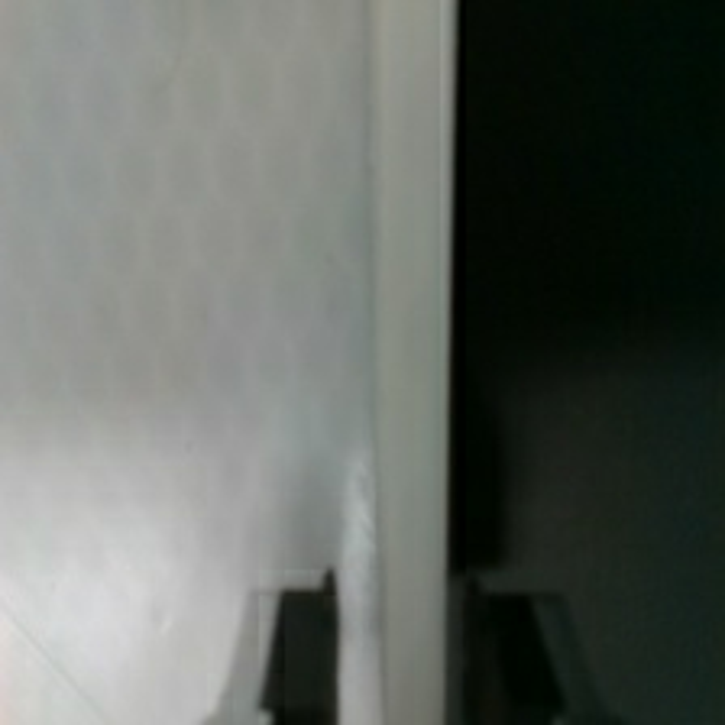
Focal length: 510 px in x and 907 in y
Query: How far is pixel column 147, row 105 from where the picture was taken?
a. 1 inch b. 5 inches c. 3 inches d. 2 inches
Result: c
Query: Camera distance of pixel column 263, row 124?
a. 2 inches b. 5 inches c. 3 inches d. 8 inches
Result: c
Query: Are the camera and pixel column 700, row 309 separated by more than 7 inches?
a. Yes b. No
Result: b
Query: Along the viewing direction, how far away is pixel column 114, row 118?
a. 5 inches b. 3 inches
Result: b
